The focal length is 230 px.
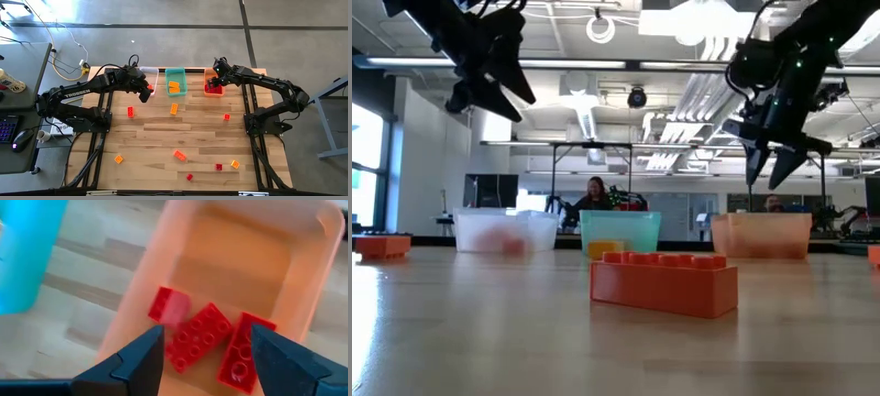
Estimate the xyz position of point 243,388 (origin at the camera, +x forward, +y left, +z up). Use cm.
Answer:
(19.0, -6.0, -7.7)

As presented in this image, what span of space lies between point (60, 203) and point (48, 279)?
83 millimetres

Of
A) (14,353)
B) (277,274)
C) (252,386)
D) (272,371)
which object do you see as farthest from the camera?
(14,353)

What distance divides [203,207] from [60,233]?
0.159 metres

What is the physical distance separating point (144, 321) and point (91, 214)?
0.441 ft

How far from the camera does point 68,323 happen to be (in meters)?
0.243

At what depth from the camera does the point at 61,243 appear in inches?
10.05

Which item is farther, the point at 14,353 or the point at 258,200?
the point at 14,353

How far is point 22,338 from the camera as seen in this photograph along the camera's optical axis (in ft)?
0.812

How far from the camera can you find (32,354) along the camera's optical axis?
244 millimetres

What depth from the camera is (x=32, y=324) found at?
0.248m

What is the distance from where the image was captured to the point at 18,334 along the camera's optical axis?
0.248 metres

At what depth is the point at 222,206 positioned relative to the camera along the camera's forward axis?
21.9 cm

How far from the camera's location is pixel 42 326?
0.246 m

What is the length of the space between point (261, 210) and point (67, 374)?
0.810ft

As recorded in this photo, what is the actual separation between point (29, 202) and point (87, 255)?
6.8cm

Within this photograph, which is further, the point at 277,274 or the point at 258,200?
the point at 277,274

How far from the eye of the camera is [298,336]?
0.155 meters

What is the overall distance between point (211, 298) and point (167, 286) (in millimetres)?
47

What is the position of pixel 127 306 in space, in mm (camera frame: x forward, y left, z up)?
(171, 34, -6)

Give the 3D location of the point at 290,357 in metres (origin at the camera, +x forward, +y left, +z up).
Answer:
(0.070, -0.037, -0.019)

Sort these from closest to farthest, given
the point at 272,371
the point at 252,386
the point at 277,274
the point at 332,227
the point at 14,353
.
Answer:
1. the point at 272,371
2. the point at 332,227
3. the point at 252,386
4. the point at 277,274
5. the point at 14,353
